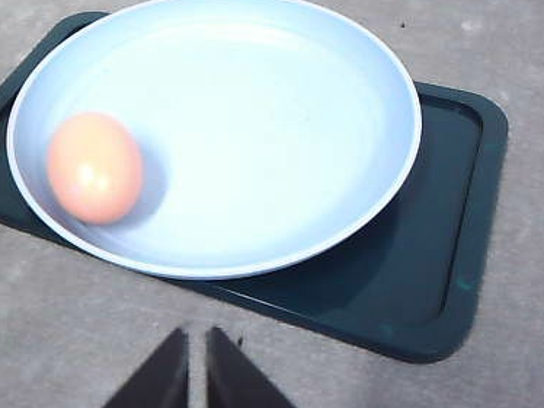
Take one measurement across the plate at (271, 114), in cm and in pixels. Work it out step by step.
Actual size ≈ 19.2 cm
Opposite edges: (9, 158), (420, 112)
Apparent size = √((420 - 9)² + (158 - 112)²) = 414 px
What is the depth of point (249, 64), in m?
0.369
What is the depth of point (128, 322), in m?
0.283
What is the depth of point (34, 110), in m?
0.335
